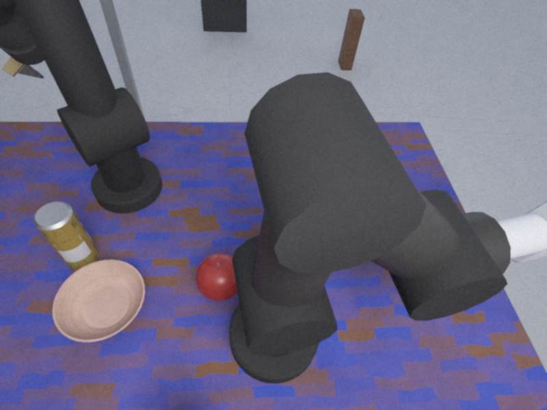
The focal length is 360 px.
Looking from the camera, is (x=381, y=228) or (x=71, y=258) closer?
(x=381, y=228)

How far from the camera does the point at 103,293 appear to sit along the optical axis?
591mm

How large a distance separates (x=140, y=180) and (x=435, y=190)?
20.71 inches

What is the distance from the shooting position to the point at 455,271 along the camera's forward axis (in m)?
0.353

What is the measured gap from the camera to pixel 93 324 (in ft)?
1.833

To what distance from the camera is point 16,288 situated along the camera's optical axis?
591mm

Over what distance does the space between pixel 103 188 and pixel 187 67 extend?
2.145 metres

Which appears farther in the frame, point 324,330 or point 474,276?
point 324,330

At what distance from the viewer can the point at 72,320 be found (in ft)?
1.808

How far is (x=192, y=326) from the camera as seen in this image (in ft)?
1.871

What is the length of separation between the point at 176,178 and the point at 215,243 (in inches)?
7.42

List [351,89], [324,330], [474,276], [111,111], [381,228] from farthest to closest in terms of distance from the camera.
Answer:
[111,111], [324,330], [474,276], [351,89], [381,228]

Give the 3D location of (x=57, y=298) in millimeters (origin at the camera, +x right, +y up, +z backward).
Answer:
(-333, -143, -548)

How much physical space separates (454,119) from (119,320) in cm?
245.4

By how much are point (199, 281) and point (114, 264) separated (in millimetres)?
154

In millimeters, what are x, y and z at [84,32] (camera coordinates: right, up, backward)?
(-265, 242, -501)

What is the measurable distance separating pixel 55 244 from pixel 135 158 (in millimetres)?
197

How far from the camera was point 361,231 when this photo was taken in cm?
24.3

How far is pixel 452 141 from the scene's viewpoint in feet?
7.383

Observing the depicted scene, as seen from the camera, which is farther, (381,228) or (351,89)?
(351,89)

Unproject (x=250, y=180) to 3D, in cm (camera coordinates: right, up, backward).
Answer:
(-4.9, 5.2, -77.1)

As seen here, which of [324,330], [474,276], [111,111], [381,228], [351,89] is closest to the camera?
[381,228]

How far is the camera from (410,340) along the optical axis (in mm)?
579
